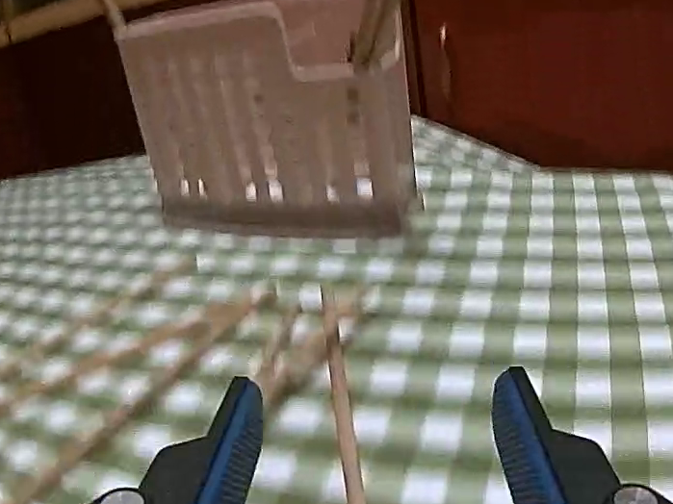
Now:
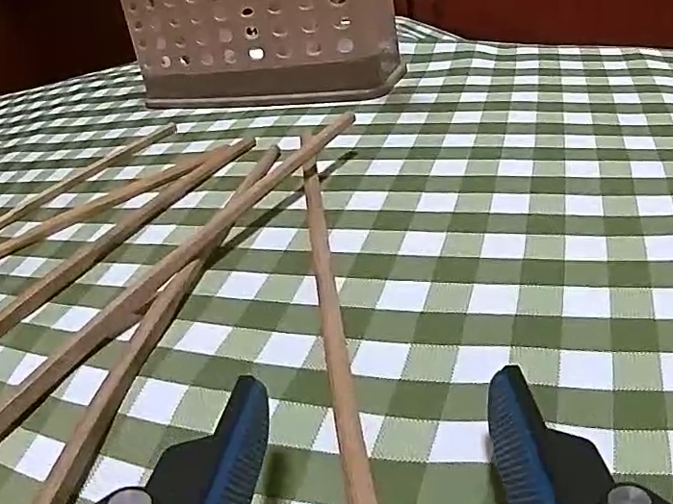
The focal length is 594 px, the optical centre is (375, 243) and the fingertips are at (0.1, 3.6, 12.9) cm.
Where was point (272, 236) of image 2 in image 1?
[300, 411]
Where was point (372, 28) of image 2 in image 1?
[390, 166]
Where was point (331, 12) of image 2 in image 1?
[350, 157]
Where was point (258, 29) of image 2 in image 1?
[278, 169]
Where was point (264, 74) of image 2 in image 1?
[283, 214]
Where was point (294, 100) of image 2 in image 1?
[312, 236]
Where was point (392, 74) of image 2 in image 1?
[409, 207]
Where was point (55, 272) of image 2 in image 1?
[90, 429]
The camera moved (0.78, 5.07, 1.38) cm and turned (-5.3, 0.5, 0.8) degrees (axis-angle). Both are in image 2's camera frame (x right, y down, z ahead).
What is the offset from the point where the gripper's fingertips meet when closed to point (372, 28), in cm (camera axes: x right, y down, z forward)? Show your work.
Same point in image 1: (390, 166)
Lens distortion: too large to triangulate
Estimated depth: about 32.5 cm
Right of the camera: about -0.2 cm
Down from the camera: about -12.4 cm
Offset = (right, down, depth) - fingertips = (-0.2, -12.4, 32.5) - (0.1, 3.6, 12.9) = (-0.3, -16.0, 19.6) cm
Between the fingers? no
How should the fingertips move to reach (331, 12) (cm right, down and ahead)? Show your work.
Same point in image 1: (350, 157)
Lens distortion: too large to triangulate
Estimated depth: about 31.6 cm
Right of the camera: about -2.4 cm
Down from the camera: about -13.0 cm
Offset = (right, down, depth) - fingertips = (-2.4, -13.0, 31.6) - (0.1, 3.6, 12.9) = (-2.5, -16.6, 18.7) cm
Between the fingers? no
